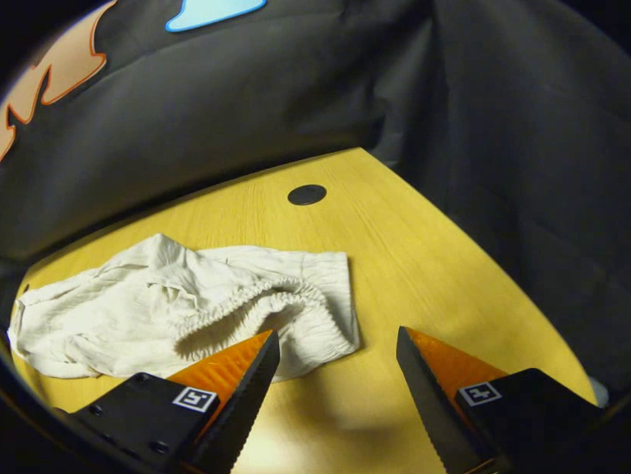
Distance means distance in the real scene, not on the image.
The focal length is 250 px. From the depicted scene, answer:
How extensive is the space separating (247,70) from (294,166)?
0.614ft

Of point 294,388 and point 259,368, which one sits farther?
point 294,388

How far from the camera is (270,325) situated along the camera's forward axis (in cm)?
15.8

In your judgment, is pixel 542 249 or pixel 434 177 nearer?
pixel 542 249

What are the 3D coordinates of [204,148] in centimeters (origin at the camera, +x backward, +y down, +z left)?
(-32.1, -14.8, 17.0)

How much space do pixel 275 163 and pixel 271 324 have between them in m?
0.302

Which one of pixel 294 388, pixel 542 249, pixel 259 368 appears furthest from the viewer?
pixel 542 249

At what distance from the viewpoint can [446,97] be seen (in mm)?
301

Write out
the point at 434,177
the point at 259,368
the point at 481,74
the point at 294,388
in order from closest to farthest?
the point at 259,368
the point at 294,388
the point at 481,74
the point at 434,177

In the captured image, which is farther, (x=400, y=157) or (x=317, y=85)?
(x=400, y=157)

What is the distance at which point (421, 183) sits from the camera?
1.364 feet

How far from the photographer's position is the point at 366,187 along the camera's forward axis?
29.4cm

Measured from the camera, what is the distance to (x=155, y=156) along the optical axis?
29.8cm

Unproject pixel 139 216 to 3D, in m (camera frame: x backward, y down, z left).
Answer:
(-0.364, -0.040, 0.327)

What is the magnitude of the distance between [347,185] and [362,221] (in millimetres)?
82

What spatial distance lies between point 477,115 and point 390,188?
21.3 centimetres

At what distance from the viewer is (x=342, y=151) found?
0.387m

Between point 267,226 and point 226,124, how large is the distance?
18.8 cm

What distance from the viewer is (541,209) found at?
0.247 m

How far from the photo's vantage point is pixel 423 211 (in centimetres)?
24.1

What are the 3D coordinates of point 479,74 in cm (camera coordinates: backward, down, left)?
(-22.3, -27.9, -24.0)

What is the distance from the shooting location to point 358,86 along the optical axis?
0.311 metres

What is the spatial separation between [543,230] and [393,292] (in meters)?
0.307
